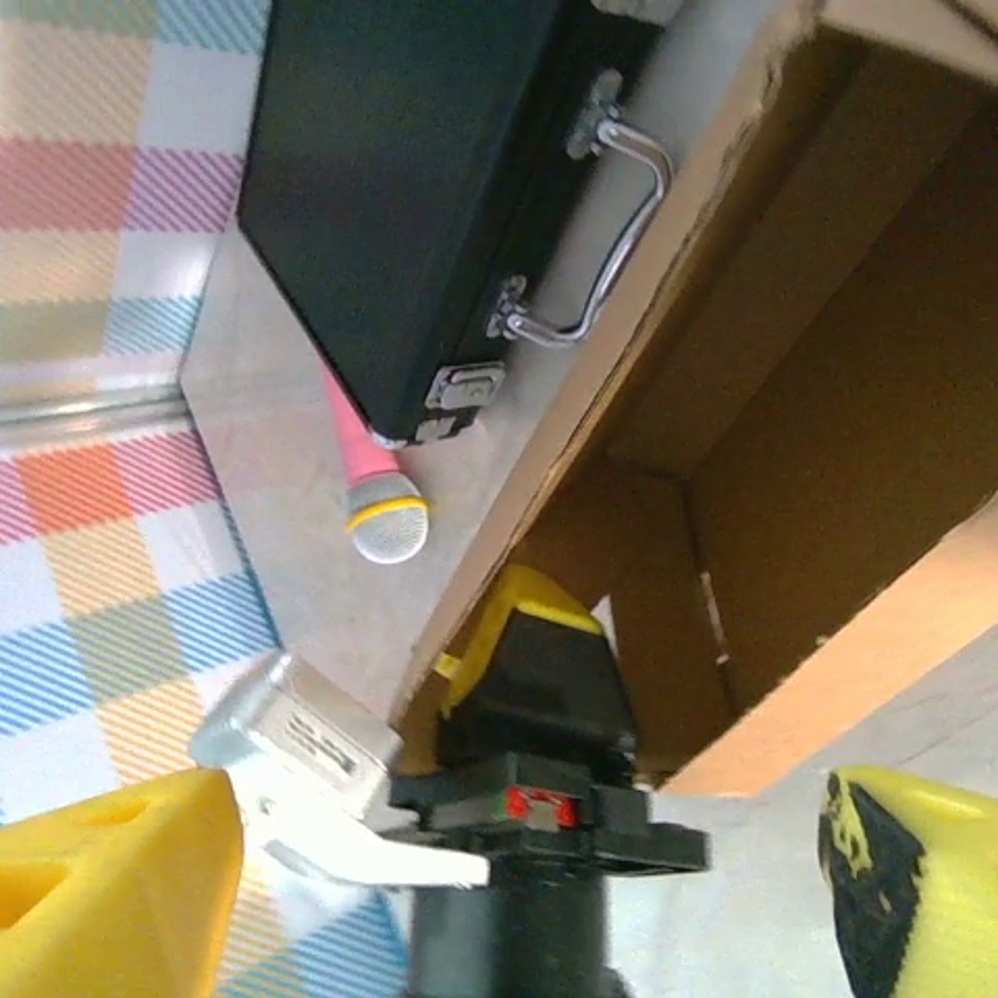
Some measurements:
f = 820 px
Want the open box at (859, 414) farther from the image centre? Push it from which side, left or right? Left.
To get the microphone at (375, 489) closer to the gripper, should someone slide it right or left in the camera image? Right.
